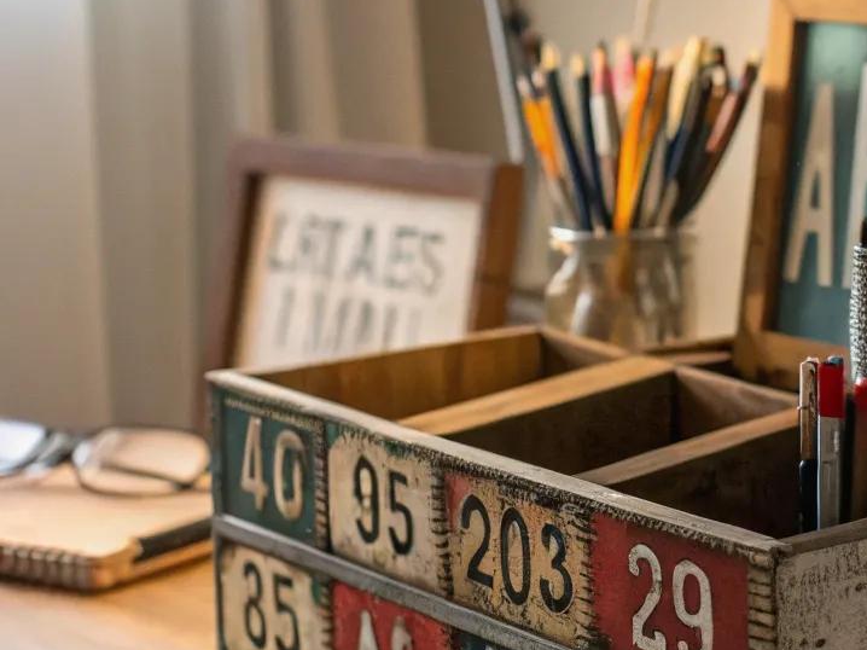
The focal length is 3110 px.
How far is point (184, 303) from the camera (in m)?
1.930
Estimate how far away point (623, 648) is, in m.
1.203
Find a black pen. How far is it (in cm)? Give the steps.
Location: (807, 441)
Edge pixels: (807, 530), (809, 358)
Apparent span = √((809 − 807)² + (530 − 358)²) = 172 px
True span ≈ 6.8 cm
Distance = focal length × true span / apparent span = 3110 × 6.8 / 172 = 123.0 cm
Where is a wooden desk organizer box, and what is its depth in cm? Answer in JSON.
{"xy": [693, 590], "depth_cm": 117.0}
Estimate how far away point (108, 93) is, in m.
1.887
